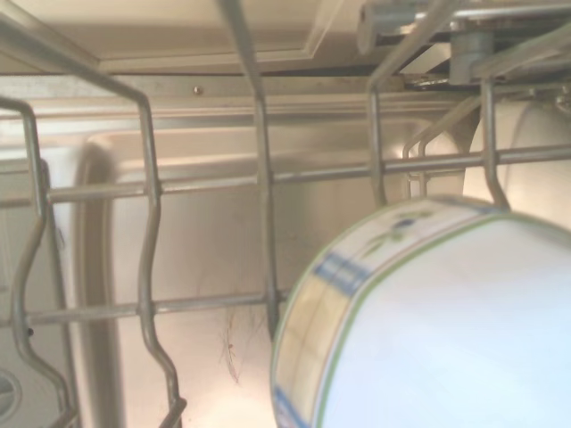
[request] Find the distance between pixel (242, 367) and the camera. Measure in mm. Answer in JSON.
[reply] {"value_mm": 444}
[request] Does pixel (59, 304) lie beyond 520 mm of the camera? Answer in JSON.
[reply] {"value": false}
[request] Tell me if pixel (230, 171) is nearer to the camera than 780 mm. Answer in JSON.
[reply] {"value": true}
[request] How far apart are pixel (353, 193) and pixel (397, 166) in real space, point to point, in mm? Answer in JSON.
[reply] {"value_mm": 303}
